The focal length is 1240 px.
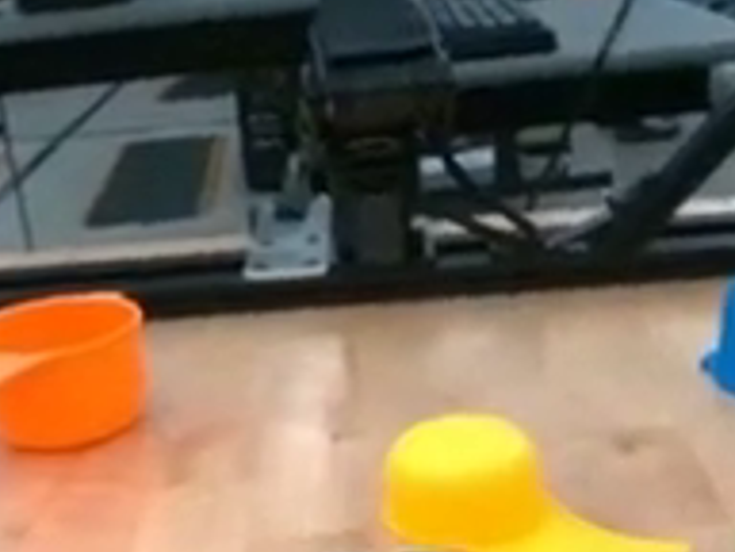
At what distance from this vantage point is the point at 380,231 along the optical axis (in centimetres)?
76.0

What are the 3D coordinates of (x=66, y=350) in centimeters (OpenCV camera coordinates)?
(-14.2, 3.5, 57.6)

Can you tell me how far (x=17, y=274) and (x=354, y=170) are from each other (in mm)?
237

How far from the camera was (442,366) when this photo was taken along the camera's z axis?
650 mm

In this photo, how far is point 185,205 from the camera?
149.95 inches

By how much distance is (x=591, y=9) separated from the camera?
1.34 meters

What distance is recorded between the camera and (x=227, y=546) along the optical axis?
48.4 cm

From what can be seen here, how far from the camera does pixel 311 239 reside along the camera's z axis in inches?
31.79

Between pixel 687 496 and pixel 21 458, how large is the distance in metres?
0.30

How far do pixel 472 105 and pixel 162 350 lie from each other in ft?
1.64

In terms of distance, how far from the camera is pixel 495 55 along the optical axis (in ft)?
3.77

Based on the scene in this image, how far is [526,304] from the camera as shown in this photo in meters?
0.73

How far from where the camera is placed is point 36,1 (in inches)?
46.12

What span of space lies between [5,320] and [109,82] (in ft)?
1.90

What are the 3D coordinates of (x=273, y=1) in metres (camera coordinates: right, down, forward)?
(-0.085, -0.239, 1.127)

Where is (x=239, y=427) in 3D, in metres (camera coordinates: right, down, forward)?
(-0.063, 0.074, 0.597)

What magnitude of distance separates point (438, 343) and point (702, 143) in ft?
0.64
